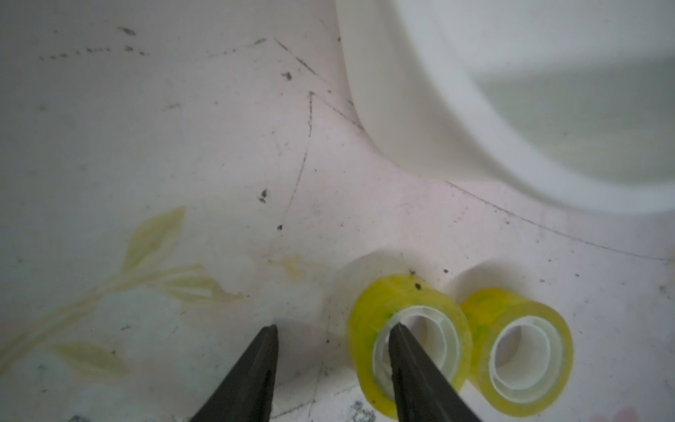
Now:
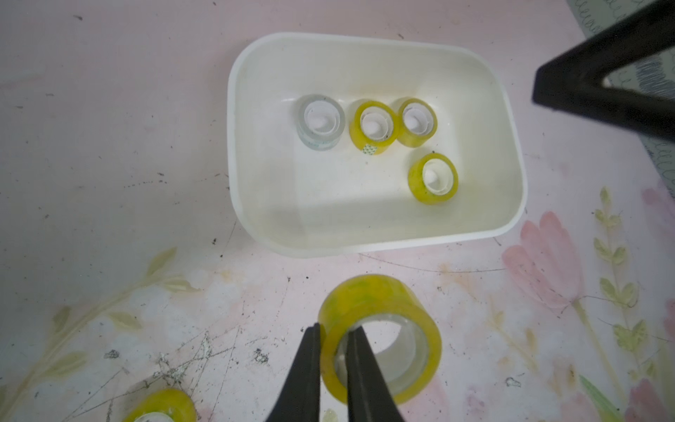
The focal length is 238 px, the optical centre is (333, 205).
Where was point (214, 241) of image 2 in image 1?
[264, 194]
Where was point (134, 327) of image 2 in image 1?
[114, 372]
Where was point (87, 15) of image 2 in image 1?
out of view
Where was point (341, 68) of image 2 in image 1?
out of view
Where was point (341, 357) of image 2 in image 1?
moved
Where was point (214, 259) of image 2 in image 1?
[265, 234]
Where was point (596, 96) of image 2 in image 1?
moved
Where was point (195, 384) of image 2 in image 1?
out of view
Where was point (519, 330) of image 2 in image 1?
out of view
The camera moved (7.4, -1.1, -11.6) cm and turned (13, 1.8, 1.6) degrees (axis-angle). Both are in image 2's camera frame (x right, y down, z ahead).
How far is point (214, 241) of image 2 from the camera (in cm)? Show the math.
In image 1: (264, 194)
Lens distortion: small
Corrected for the turn = (264, 194) rotated by (-13, -1.8, -1.6) degrees = (255, 251)
Disparity in x = 255 - 214 = 41 px
Pixels from centre = 255 - 333 = -78 px
Depth = (focal length · move right - pixels from centre · move ahead) / disparity = (238 · 7.4 - (-78) · (-11.6)) / 41 = (1761.2 - 904.8) / 41 = 856.4 / 41 = 20.9 cm
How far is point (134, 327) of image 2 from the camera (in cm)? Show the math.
In image 1: (114, 372)
Lens distortion: small, but non-square pixels can throw off triangulation
Estimated depth ≈ 18.6 cm
